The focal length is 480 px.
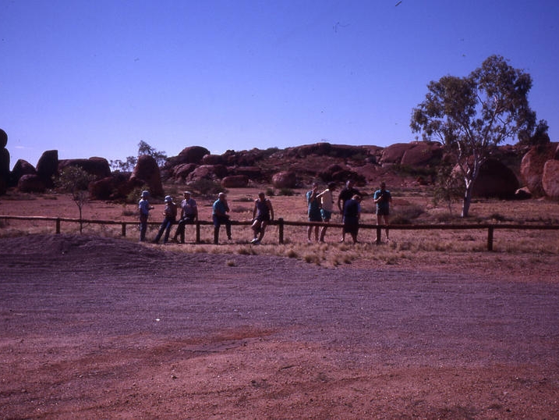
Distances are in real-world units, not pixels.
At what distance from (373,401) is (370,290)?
13.9 ft

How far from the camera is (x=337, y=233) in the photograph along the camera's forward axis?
19034 mm

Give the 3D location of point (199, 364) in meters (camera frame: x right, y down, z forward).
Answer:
(-0.77, 1.51, 4.66)

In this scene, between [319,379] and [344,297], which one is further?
[344,297]

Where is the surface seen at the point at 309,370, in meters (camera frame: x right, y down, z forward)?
(0.29, 1.52, 4.51)

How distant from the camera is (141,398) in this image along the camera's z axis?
399cm

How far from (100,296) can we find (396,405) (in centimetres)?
535

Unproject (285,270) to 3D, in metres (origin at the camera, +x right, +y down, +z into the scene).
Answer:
(0.13, 1.28, 10.09)

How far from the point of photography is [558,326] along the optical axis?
5817mm

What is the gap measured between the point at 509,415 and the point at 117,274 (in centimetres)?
778

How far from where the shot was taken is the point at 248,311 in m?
6.70

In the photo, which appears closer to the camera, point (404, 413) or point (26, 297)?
point (404, 413)

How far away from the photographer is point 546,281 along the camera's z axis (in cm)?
884

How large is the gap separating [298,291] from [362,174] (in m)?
61.4

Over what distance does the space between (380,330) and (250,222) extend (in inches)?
379

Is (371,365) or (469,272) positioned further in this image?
(469,272)

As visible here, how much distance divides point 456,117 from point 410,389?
23.6 meters

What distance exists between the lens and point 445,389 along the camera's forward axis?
4096 millimetres

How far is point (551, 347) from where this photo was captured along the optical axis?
201 inches

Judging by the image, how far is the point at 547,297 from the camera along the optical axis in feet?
24.4

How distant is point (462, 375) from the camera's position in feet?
14.3

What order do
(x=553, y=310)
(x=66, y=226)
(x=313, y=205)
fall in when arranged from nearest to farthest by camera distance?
(x=553, y=310) < (x=313, y=205) < (x=66, y=226)

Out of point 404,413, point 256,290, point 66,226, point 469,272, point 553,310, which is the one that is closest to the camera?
point 404,413
